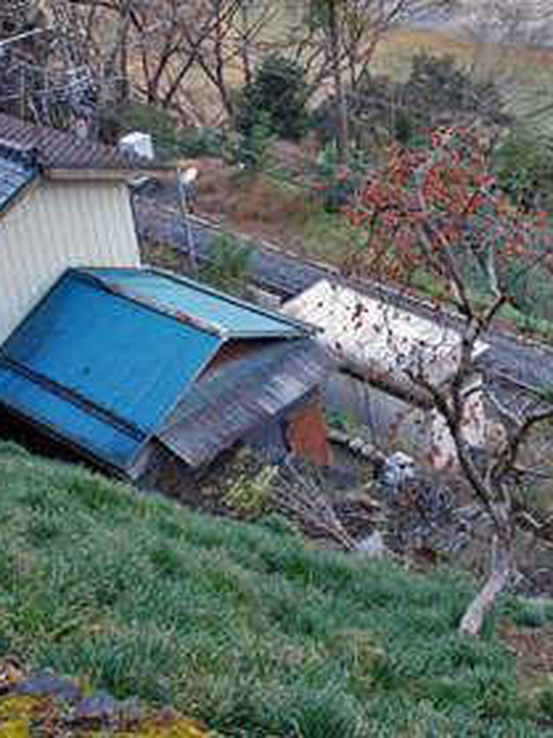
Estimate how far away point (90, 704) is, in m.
3.19
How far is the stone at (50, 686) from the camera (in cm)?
326.4
